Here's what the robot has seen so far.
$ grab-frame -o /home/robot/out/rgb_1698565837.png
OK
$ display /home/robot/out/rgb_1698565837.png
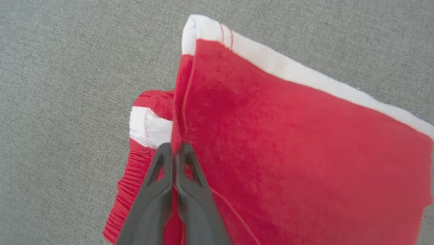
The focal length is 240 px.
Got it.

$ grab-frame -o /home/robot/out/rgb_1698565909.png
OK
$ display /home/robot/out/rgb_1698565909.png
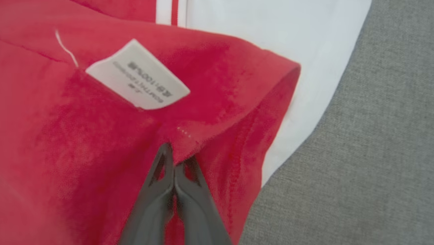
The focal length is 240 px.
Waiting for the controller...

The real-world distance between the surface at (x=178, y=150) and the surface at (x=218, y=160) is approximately 0.025 meters.
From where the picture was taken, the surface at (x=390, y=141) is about 0.133 meters away.
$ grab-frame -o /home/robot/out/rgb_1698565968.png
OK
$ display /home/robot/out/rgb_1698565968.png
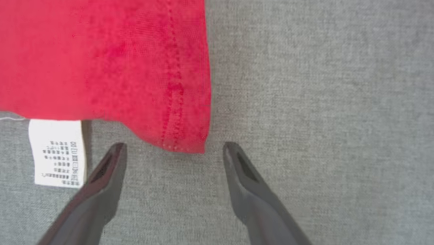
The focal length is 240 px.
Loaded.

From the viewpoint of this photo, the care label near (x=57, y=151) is 0.101 meters away.
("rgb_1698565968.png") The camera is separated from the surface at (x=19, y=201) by 0.107 meters.
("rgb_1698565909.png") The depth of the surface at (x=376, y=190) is 0.128 meters.
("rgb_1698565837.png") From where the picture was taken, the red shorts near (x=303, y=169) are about 0.166 meters away.
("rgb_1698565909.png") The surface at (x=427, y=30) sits 0.151 meters from the camera.
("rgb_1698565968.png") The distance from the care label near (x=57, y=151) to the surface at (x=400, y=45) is 0.159 meters.
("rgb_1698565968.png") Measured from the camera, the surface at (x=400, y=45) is 0.114 meters away.
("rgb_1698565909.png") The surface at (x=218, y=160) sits 0.112 meters from the camera.
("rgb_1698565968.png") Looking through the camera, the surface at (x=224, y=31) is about 0.109 meters away.
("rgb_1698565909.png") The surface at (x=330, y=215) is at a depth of 0.125 meters.
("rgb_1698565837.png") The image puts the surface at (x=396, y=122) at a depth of 0.174 meters.
